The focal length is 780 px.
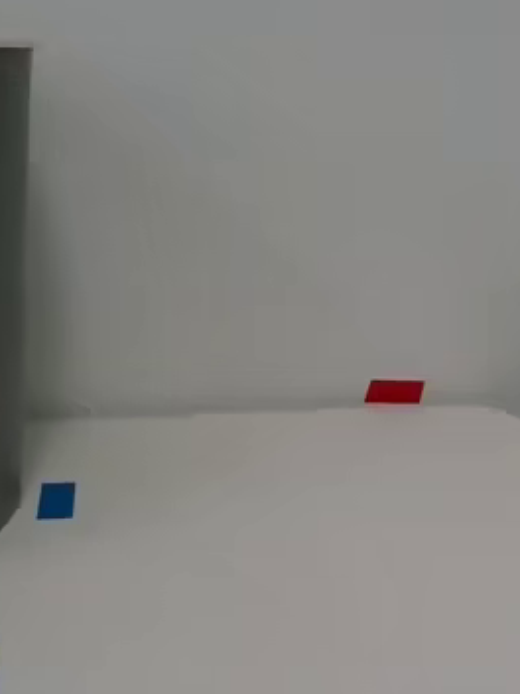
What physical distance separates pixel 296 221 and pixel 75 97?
0.499 feet

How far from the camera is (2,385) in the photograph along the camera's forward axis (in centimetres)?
36.5

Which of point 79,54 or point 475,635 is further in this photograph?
point 79,54

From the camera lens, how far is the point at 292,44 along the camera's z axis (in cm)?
46.8

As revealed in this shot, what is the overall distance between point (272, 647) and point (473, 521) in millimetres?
158

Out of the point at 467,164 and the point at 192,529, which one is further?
the point at 467,164

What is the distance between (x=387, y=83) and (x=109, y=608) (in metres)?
0.347

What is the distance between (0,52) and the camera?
302mm

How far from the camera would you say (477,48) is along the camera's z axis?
19.28 inches

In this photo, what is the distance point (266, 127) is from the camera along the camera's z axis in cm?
48.3

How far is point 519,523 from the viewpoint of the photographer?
16.78 inches

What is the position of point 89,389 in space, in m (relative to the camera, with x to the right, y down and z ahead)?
(-0.114, 0.029, 0.522)

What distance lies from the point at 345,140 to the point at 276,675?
12.91 inches

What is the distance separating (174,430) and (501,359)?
0.835ft

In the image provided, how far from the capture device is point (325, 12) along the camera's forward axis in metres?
0.465

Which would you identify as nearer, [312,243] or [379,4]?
[379,4]

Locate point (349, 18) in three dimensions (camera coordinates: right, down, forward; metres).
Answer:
(0.053, -0.192, 0.469)

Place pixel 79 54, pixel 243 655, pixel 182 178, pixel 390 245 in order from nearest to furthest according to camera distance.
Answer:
1. pixel 243 655
2. pixel 79 54
3. pixel 182 178
4. pixel 390 245

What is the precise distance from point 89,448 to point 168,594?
0.154 m

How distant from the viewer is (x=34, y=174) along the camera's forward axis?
46.4cm

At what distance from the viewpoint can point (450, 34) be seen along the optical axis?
1.586ft

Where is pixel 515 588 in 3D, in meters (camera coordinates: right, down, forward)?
(0.126, 0.120, 0.370)

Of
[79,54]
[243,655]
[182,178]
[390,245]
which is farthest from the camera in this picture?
[390,245]
